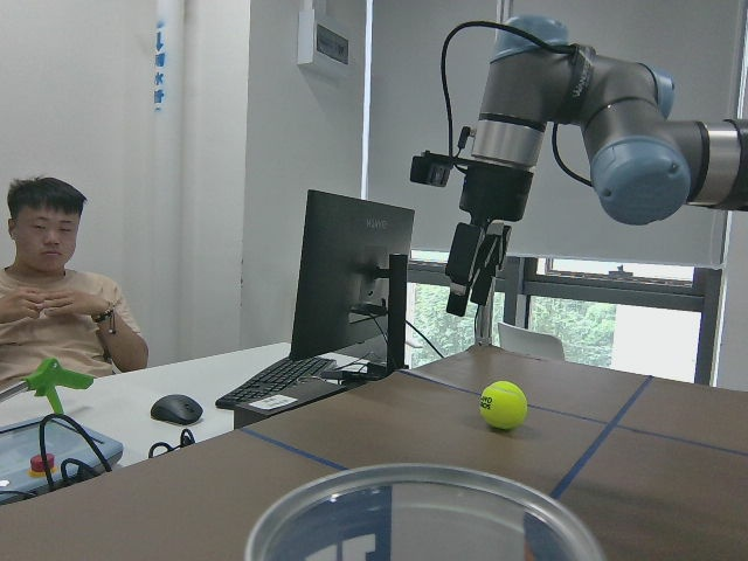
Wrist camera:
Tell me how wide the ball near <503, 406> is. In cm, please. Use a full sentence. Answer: The true width of the ball near <503, 406> is 7 centimetres.
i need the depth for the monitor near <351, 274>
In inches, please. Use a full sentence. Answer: In camera coordinates, the monitor near <351, 274> has a depth of 45 inches.
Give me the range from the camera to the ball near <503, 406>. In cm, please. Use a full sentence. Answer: The ball near <503, 406> lies at roughly 77 centimetres from the camera.
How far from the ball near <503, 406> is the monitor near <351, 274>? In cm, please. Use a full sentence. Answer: The direct distance between the monitor near <351, 274> and the ball near <503, 406> works out to 47 centimetres.
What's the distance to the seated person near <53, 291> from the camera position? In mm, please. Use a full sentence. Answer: The z-distance from the camera to the seated person near <53, 291> is 1579 millimetres.
